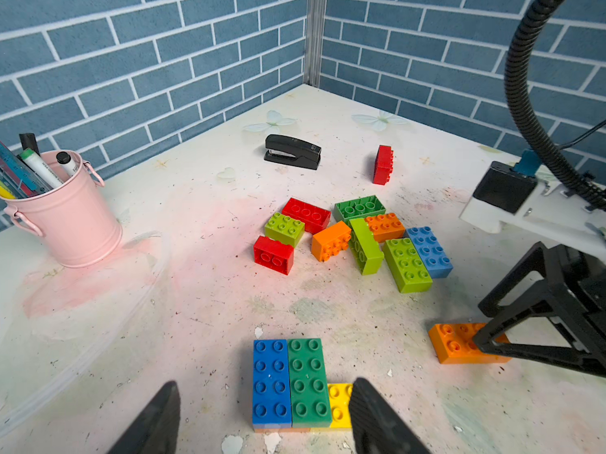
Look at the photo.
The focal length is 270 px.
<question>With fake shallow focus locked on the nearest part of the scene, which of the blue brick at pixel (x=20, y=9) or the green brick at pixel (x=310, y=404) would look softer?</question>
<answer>the blue brick</answer>
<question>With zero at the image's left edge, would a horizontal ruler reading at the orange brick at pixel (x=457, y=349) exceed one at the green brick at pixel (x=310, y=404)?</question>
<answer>yes</answer>
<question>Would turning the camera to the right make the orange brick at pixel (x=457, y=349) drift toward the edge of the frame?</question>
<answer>no</answer>
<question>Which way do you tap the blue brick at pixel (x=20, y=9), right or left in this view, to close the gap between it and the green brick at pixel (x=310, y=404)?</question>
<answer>right</answer>
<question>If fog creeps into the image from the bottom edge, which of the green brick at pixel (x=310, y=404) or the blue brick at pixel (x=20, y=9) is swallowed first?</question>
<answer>the green brick</answer>
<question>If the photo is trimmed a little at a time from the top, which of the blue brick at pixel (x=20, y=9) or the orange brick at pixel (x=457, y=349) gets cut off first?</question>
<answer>the blue brick</answer>
